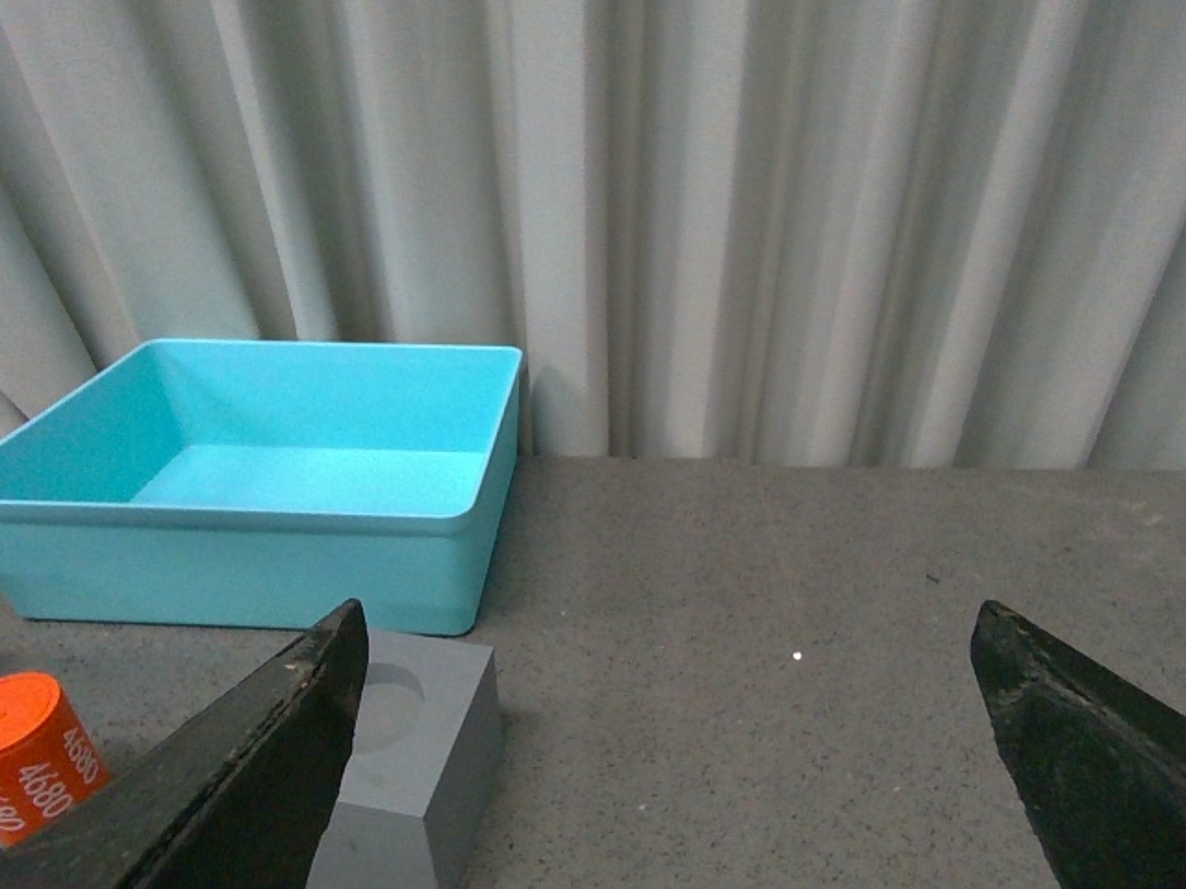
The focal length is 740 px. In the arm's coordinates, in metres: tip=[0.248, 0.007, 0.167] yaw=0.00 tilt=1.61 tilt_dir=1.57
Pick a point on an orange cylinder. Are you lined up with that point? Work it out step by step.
Orange cylinder: at (50, 767)
Where the gripper would land if lowered vertically: below the picture
Error right in the picture ≈ -0.241 m
Error up in the picture ≈ 0.134 m
Picture right, in the arm's axes = (cos(yaw), sin(yaw)) = (cos(0.00), sin(0.00)) = (1.000, 0.000)
Picture up, in the arm's axes = (-sin(yaw), cos(yaw)) = (0.000, 1.000)
Move = error right × picture right + error up × picture up = -0.241 × (1.000, 0.000) + 0.134 × (0.000, 1.000) = (-0.241, 0.134) m
Goal = tip + move = (0.248, 0.007) + (-0.241, 0.134) = (0.007, 0.141) m
Length of the move = √((-0.241)² + 0.134²) = 0.276 m
Lined up (within 0.02 m)? 0.276 ≥ 0.02, so no
